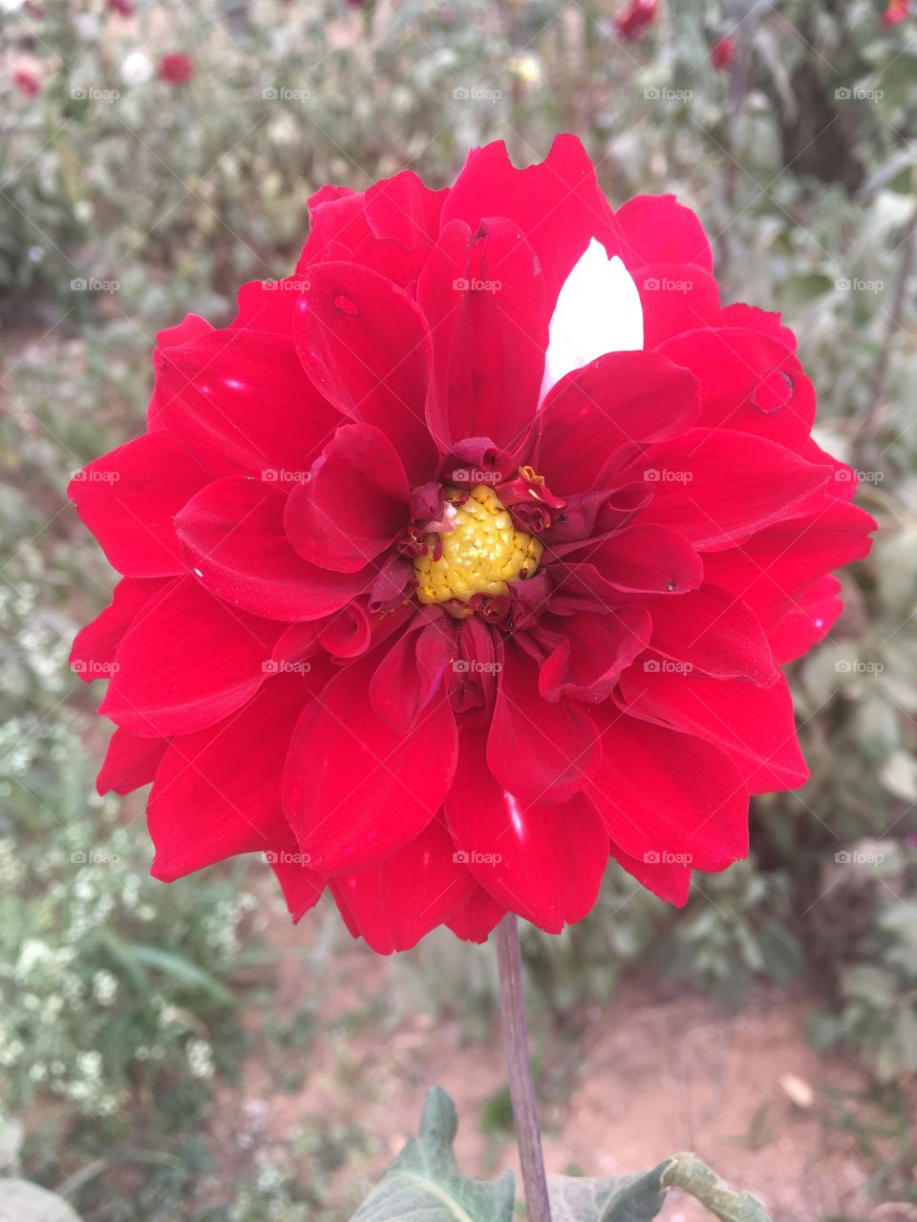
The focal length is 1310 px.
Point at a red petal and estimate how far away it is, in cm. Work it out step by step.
Pixel: (485, 332)
Endpoints: (483, 225), (485, 435)
Size in pixels = sqrt((485 - 483)^2 + (435 - 225)^2) = 210 px
Actual size: about 2.8 cm
Depth = focal length * actual size / size in pixels = 1310 * 2.8 / 210 = 17.5 cm
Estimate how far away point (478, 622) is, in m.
0.179
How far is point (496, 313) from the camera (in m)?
0.173
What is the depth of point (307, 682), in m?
0.177
